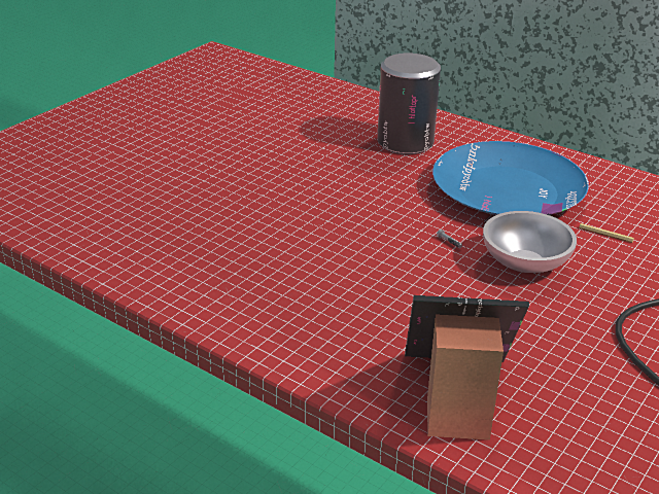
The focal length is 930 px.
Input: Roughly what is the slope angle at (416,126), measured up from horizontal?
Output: 90 degrees
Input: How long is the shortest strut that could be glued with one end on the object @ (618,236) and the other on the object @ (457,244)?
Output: 143 mm
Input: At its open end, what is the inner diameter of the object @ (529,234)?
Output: 87 mm
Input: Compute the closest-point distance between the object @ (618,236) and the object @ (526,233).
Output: 55 mm
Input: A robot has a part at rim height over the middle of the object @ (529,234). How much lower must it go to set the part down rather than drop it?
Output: 32 mm
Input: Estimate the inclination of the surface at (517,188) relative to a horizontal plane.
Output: 0 degrees
